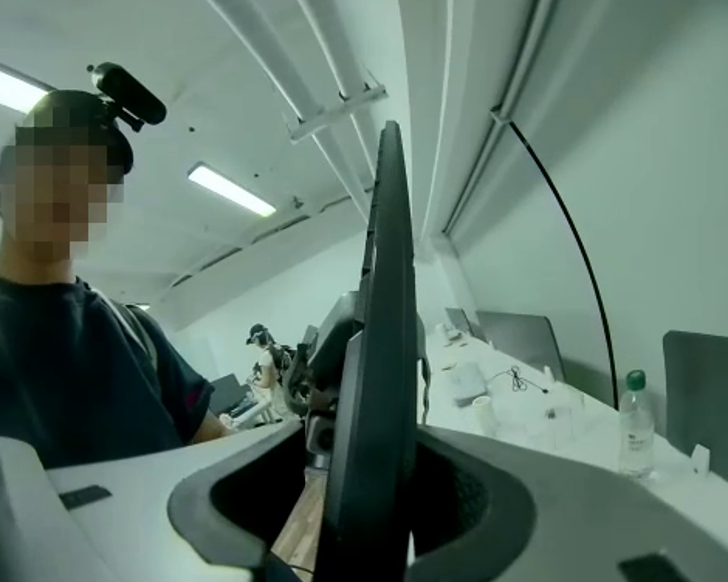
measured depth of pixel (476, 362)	1158mm
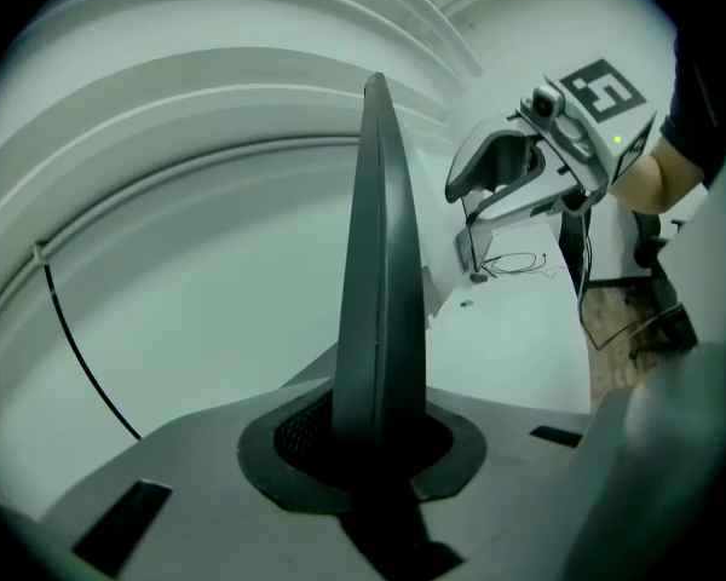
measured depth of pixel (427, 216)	1032mm
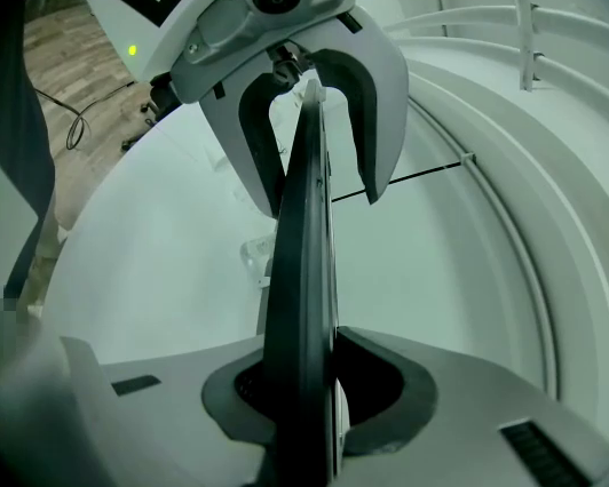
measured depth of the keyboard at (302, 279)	68mm
